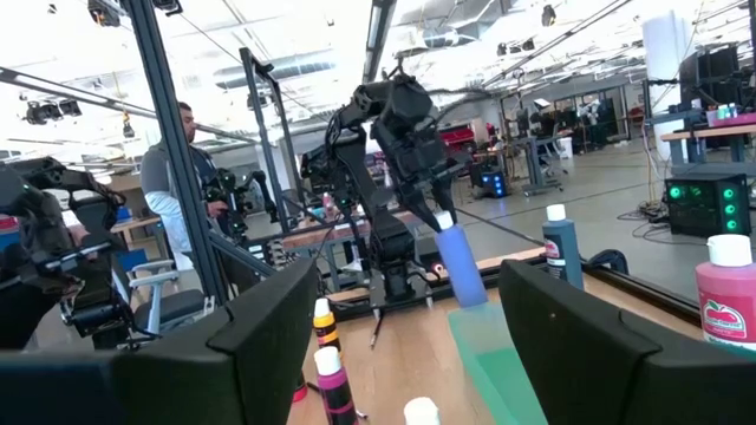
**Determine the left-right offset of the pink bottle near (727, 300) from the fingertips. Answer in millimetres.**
Right 295 millimetres

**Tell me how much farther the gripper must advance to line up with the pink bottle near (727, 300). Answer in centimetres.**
18.8 centimetres

